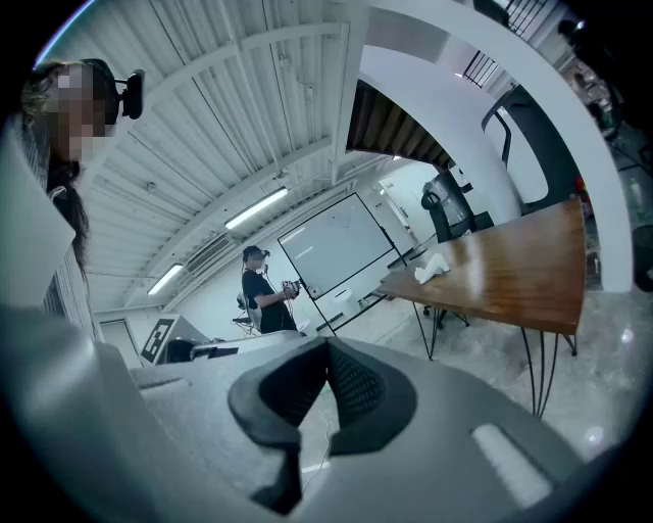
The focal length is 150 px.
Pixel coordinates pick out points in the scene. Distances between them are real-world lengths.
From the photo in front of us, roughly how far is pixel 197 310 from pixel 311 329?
3.162 meters

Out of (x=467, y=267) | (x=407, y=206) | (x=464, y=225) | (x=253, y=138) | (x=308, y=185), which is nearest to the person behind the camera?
(x=467, y=267)

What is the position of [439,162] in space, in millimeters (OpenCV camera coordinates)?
(2390, -2087, 2551)

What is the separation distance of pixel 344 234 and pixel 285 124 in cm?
167.1

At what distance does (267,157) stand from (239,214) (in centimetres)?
98.4

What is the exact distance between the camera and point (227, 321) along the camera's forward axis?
131.09 inches

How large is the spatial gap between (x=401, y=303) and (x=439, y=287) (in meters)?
2.004

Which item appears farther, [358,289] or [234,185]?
[358,289]

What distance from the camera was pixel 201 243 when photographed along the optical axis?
2.696 m

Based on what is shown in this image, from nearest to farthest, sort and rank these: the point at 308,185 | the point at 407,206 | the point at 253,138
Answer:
1. the point at 253,138
2. the point at 308,185
3. the point at 407,206

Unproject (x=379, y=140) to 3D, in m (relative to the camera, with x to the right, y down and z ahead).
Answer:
(0.954, -2.234, 2.371)

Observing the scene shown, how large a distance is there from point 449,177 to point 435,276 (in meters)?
2.311

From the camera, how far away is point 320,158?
260.0 centimetres

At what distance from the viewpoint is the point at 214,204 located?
203.1cm

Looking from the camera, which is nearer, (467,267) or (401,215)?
(467,267)

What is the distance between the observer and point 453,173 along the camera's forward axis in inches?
62.13

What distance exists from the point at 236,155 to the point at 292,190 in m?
1.261

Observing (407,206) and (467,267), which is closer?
(467,267)

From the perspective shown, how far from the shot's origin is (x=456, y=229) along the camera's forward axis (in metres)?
2.011

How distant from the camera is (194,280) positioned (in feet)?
9.790

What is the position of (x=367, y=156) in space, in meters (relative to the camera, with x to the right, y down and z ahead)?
(0.915, -2.368, 3.084)

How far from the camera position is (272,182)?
8.269ft

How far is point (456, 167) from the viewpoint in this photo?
1.469 meters
